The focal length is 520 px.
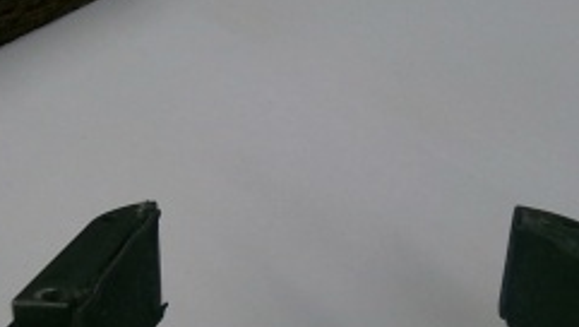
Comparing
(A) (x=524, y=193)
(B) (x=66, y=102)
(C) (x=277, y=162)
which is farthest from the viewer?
(B) (x=66, y=102)

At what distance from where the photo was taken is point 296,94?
0.293 m

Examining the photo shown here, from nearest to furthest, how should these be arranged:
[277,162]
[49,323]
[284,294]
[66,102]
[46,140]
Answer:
[49,323]
[284,294]
[277,162]
[46,140]
[66,102]

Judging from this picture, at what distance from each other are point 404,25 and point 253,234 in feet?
0.582

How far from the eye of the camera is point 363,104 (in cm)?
28.1

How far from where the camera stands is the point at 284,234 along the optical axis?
22.6cm

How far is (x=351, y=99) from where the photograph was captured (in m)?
0.284

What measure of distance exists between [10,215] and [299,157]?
14.4 cm

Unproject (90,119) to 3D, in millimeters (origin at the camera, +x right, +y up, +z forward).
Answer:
(-113, 25, 296)

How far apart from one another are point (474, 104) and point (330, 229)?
108 mm

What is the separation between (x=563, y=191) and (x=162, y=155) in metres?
0.190

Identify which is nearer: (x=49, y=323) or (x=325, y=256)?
(x=49, y=323)

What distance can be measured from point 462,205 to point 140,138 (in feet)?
0.547

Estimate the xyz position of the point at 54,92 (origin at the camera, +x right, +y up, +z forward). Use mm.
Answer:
(-144, 43, 319)

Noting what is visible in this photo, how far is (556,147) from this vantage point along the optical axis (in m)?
0.245

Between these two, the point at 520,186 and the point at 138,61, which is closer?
the point at 520,186

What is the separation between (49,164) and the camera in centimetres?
27.3

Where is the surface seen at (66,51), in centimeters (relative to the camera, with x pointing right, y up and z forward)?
(-14.9, 7.4, 34.9)

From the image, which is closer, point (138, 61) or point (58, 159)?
point (58, 159)

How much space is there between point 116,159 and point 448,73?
0.606ft

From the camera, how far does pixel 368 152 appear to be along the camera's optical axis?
0.256 meters

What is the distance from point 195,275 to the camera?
21.6 cm

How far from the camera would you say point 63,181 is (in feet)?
0.864
